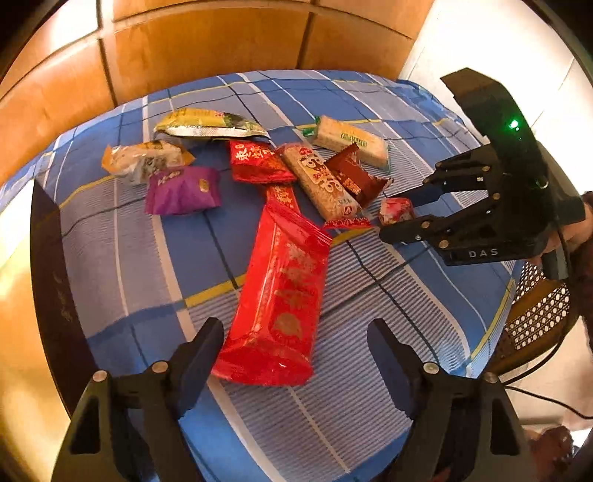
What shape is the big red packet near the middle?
It is a long, roughly rectangular shape.
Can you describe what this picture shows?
Several colourful wrapped snacks or sweets lie on a blue plaid cloth, with black gripper jaws at the bottom and another black gripper holding a small red packet on the right.
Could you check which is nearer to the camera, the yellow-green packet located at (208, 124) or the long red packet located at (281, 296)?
the long red packet
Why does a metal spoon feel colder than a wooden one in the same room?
Metal conducts heat away from your hand faster than wood does.
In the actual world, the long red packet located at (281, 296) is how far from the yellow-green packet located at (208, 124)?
17.3 cm
